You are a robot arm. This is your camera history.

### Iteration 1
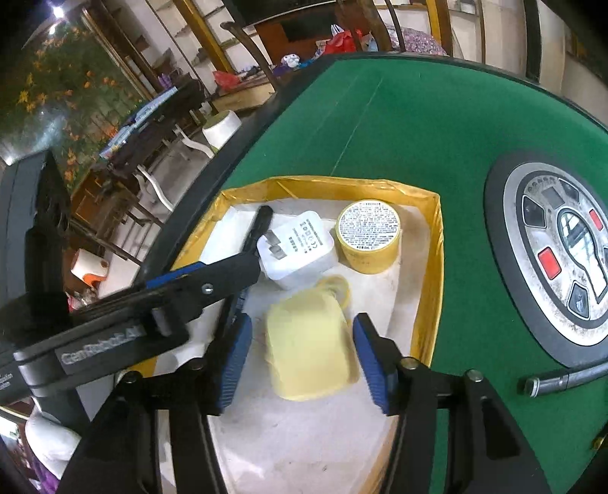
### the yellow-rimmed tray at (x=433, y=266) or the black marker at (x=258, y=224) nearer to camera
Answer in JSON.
{"estimate": "yellow-rimmed tray"}

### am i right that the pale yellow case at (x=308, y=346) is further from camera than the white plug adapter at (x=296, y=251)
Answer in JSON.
{"estimate": false}

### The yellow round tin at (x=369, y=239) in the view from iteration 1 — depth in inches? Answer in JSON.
{"estimate_in": 5.3}

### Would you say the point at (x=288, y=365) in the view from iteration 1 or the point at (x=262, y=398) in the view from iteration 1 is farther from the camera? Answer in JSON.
{"estimate": "point at (x=262, y=398) in the view from iteration 1"}


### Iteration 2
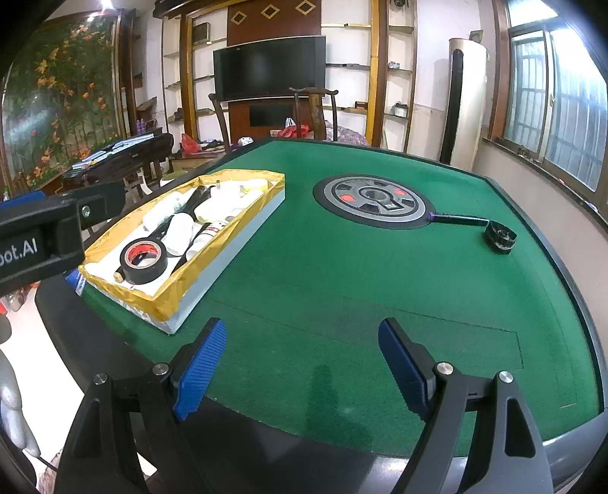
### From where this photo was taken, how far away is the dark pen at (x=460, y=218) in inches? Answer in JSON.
{"estimate_in": 13.2}

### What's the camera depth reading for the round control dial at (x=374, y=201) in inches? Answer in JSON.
{"estimate_in": 15.4}

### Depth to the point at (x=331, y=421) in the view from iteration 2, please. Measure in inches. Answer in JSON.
{"estimate_in": 5.1}

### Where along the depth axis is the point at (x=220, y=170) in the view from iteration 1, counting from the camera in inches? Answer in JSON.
{"estimate_in": 11.2}

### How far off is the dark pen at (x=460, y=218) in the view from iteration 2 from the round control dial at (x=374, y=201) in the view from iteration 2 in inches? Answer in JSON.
{"estimate_in": 6.3}

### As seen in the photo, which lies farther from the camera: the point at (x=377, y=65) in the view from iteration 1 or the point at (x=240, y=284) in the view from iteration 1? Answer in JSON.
{"estimate": "point at (x=377, y=65) in the view from iteration 1"}

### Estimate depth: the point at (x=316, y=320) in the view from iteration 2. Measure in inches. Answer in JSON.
{"estimate_in": 7.8}

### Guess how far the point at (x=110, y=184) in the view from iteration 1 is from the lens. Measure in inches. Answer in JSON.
{"estimate_in": 55.1}

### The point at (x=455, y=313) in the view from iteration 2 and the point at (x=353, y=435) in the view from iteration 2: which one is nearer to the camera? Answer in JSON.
{"estimate": "point at (x=353, y=435) in the view from iteration 2"}

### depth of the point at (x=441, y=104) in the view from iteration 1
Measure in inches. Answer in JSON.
{"estimate_in": 8.8}

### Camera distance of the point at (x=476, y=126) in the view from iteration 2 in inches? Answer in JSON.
{"estimate_in": 51.6}

